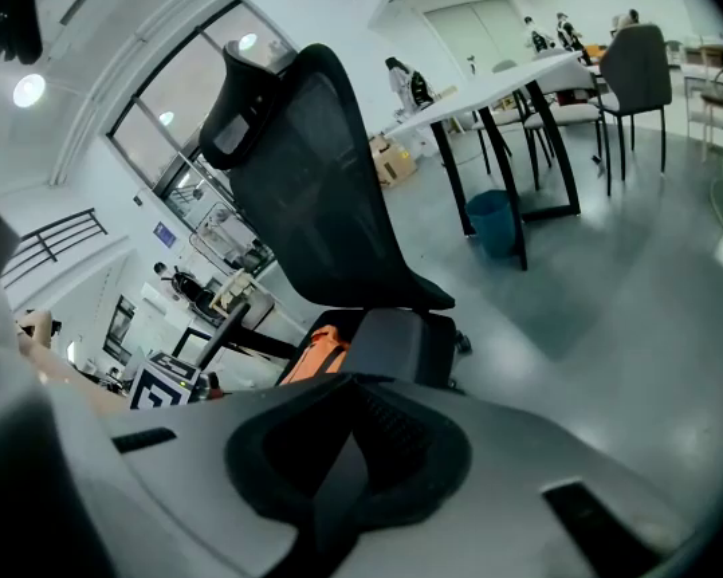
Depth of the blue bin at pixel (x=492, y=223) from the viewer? 0.781 m
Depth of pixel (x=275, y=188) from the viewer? 0.428 m
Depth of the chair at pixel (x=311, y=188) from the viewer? 0.376 m
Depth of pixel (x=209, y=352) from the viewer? 0.483 m
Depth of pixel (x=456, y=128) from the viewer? 2.483 m
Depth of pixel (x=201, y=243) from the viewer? 3.005 m
